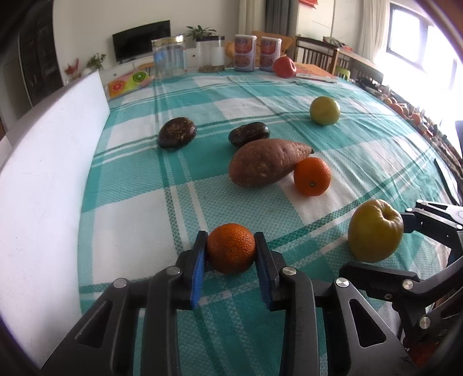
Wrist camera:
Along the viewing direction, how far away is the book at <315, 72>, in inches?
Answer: about 17.9 in
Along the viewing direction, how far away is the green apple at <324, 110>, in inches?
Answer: about 8.6 in
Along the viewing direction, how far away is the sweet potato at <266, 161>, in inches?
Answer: about 5.3 in
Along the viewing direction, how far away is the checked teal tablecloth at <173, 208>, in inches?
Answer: about 5.6 in
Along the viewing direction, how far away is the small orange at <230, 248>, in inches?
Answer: about 3.8 in
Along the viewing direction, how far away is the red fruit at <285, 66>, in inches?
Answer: about 15.1 in
